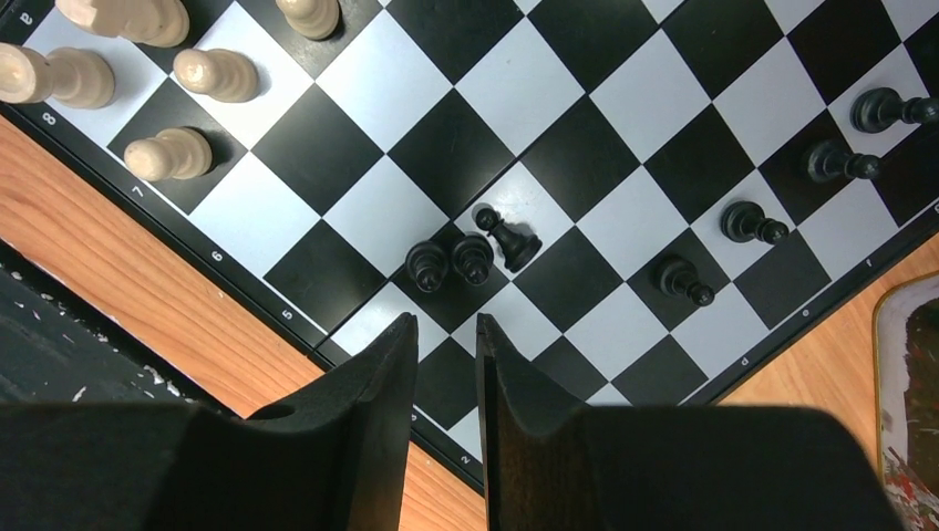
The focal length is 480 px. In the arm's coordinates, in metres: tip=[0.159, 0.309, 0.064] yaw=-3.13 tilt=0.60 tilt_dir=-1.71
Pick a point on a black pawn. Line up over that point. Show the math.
Black pawn: at (519, 246)
Spot straight below the gripper: (441, 293)
Offset right in the image ≈ 0.026 m
Offset up in the image ≈ 0.021 m
Image right, in the arm's axes = (cos(yaw), sin(yaw)) = (cos(-3.13), sin(-3.13)) = (-1.000, -0.012)
Image up, in the arm's axes = (-sin(yaw), cos(yaw)) = (0.012, -1.000)
Move = offset right · image right + offset up · image up = 0.026 · (-1.000, -0.012) + 0.021 · (0.012, -1.000) = (-0.026, -0.021) m
New position = tip + move = (0.159, 0.309) + (-0.026, -0.021) = (0.133, 0.288) m
Distance to move = √((-0.026)² + (-0.021)²) = 0.033 m
Lined up already (within 0.02 m)? 0.033 ≥ 0.02, so no
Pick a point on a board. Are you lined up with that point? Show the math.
Board: at (605, 116)
Spot straight below the gripper: (441, 293)
Offset right in the image ≈ 0.057 m
Offset up in the image ≈ 0.063 m
Image right, in the arm's axes = (cos(yaw), sin(yaw)) = (cos(-3.13), sin(-3.13)) = (-1.000, -0.012)
Image up, in the arm's axes = (-sin(yaw), cos(yaw)) = (0.012, -1.000)
Move = offset right · image right + offset up · image up = 0.057 · (-1.000, -0.012) + 0.063 · (0.012, -1.000) = (-0.056, -0.064) m
New position = tip + move = (0.159, 0.309) + (-0.056, -0.064) = (0.103, 0.245) m
Distance to move = √((-0.056)² + (-0.064)²) = 0.085 m
Lined up (within 0.02 m)? 0.085 ≥ 0.02, so no
